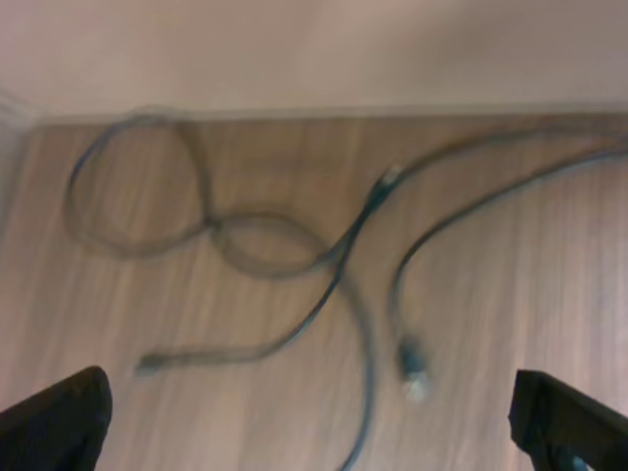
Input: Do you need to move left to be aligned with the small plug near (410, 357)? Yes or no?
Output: no
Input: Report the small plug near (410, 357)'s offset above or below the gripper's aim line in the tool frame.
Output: The up/down move of the end effector in its own frame that lines it up with the small plug near (410, 357) is 11.8 centimetres down.
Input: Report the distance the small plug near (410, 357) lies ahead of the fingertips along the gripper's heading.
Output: The approach depth from the fingertips to the small plug near (410, 357) is about 14.8 centimetres.
